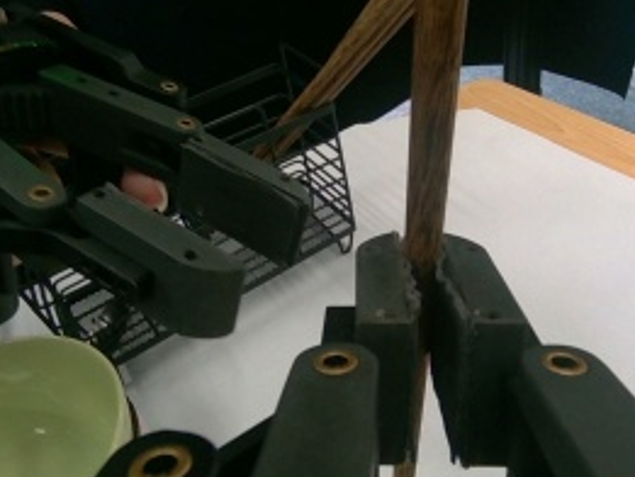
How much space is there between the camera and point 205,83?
1.157 metres

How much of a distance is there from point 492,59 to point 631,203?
4.159 feet

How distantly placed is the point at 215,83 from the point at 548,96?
3.843ft

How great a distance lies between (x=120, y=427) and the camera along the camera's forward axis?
233 millimetres

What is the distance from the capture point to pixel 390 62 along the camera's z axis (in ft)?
4.645

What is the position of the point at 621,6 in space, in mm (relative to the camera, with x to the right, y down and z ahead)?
(725, -556, 1196)

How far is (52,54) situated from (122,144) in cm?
3.2

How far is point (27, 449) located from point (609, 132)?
51.6 cm

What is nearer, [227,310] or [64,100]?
[227,310]

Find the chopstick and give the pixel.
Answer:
(436, 103)

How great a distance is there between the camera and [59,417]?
0.956 feet

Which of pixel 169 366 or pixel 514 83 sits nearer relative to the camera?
pixel 169 366

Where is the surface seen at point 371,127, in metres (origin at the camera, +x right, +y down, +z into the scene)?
(0.056, -0.114, 0.542)

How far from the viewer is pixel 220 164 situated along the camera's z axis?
144 mm

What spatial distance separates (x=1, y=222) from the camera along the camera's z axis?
0.127 meters

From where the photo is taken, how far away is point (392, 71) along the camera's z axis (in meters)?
1.436

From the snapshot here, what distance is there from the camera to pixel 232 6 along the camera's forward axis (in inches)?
43.84

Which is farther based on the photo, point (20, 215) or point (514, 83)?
point (514, 83)
